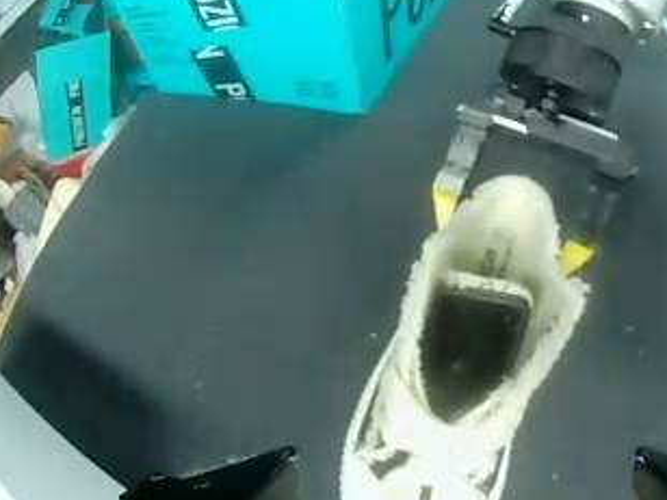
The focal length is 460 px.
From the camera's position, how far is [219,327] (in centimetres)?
34.8

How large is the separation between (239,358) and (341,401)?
0.280ft

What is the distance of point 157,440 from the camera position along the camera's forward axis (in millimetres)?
317

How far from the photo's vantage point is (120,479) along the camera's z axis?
0.309 m

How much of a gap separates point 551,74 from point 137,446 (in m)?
0.384

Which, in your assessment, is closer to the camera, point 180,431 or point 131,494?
point 131,494

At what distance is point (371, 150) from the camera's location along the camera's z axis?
0.396 metres

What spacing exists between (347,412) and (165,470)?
15.3cm

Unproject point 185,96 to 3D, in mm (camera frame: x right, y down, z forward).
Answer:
(-181, -177, 496)

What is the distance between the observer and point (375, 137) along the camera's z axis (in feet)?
1.322

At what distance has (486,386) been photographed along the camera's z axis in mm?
216

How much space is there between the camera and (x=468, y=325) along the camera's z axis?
22.7cm

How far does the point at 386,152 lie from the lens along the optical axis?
1.286ft

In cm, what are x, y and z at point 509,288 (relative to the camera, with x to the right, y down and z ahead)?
(9.0, 2.0, 22.2)

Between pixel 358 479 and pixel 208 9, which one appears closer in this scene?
pixel 358 479

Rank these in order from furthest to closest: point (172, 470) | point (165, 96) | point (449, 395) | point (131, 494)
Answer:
point (165, 96) > point (172, 470) > point (449, 395) > point (131, 494)

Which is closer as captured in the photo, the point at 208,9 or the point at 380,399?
the point at 380,399

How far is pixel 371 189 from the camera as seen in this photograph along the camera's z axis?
0.375 m

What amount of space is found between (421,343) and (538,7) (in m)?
0.229

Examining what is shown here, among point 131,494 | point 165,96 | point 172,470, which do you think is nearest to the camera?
point 131,494

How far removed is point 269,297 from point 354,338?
75 millimetres

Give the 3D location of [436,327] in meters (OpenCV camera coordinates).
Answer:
(0.054, 0.041, 0.234)

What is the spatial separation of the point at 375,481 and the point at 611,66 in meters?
0.272
